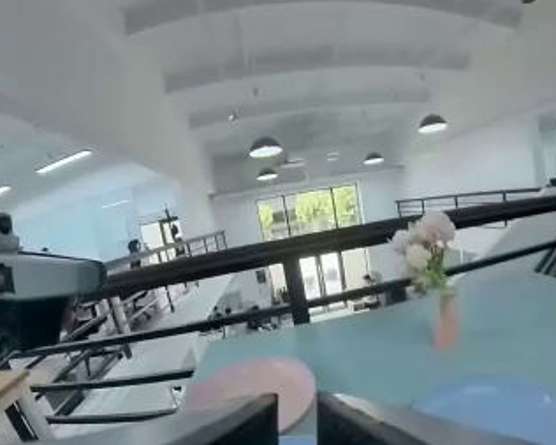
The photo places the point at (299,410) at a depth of 36.4 centimetres.
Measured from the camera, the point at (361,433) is 6.5 centimetres away.
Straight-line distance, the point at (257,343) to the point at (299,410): 33.1 centimetres.
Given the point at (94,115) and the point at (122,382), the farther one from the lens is the point at (94,115).
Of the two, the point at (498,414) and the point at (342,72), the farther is the point at (342,72).
